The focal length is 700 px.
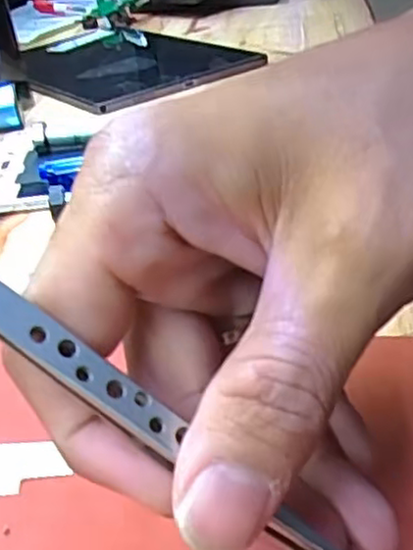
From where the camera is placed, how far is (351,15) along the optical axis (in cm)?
71.5

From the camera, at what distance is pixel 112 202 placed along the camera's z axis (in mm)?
134

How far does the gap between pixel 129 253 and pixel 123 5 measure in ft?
2.20

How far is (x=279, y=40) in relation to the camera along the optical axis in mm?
628

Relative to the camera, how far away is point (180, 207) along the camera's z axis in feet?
0.44

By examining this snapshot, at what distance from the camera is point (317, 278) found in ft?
0.42

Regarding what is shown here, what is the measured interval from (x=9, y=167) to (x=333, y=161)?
1.030ft

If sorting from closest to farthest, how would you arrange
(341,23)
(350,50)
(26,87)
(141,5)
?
(350,50), (26,87), (341,23), (141,5)

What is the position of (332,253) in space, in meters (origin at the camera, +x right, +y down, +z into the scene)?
(0.022, -0.004, 0.127)

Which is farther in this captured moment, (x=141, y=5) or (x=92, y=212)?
(x=141, y=5)

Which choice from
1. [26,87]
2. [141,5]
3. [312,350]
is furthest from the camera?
[141,5]

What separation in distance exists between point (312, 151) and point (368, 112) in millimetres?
13

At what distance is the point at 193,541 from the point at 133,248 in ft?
0.18

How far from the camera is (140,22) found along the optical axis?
775 millimetres

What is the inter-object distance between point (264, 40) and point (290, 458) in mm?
573

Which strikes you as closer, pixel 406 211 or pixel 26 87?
pixel 406 211

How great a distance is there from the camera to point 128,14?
0.75 metres

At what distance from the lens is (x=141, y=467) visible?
134 millimetres

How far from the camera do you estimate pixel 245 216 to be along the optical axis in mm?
137

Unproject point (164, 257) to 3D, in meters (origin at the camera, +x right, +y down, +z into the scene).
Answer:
(-0.008, -0.003, 0.139)

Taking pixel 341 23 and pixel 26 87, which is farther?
pixel 341 23

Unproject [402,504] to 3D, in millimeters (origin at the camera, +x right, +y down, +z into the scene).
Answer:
(49, 57, 172)
